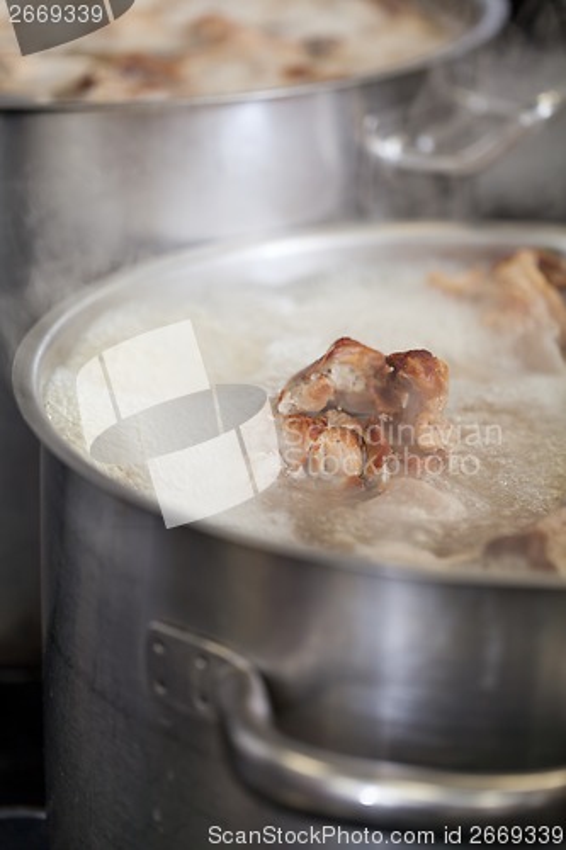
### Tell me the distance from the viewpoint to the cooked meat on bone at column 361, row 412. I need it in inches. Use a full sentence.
The cooked meat on bone at column 361, row 412 is at a depth of 44.3 inches.

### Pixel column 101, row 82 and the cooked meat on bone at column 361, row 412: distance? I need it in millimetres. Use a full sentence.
The direct distance between pixel column 101, row 82 and the cooked meat on bone at column 361, row 412 works out to 524 millimetres.

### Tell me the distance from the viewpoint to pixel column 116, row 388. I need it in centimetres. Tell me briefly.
Pixel column 116, row 388 is at a depth of 120.1 centimetres.

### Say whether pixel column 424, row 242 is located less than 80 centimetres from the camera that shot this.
No

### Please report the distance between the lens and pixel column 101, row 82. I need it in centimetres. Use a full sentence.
The camera is separated from pixel column 101, row 82 by 156.0 centimetres.

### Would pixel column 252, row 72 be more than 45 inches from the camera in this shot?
Yes

